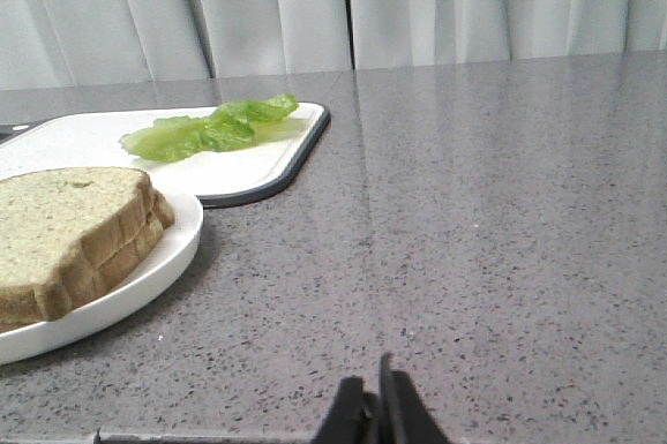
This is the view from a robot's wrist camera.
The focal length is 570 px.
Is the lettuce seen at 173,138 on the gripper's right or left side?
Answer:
The lateral correction needed for the lettuce seen at 173,138 is to the left.
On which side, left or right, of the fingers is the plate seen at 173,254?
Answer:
The side of the gripper that the plate seen at 173,254 is on is the left.
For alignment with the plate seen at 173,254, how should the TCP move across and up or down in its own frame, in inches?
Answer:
The in-plane displacement from the gripper axis to the plate seen at 173,254 amounts to 4.0 in to the left and 1.0 in down.
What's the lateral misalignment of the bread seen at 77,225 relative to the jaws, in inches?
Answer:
To line the gripper up with the bread seen at 77,225, it needs to move 5.7 in to the left.
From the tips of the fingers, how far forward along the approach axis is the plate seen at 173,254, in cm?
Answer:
Along the gripper's pointing direction, the plate seen at 173,254 lies ahead of the fingertips by 17.2 cm.
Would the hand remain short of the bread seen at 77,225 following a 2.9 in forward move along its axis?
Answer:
Yes
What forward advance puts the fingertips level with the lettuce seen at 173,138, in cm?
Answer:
The forward offset of the lettuce seen at 173,138 from the gripper's fingertips along the tool axis is 37.2 cm.
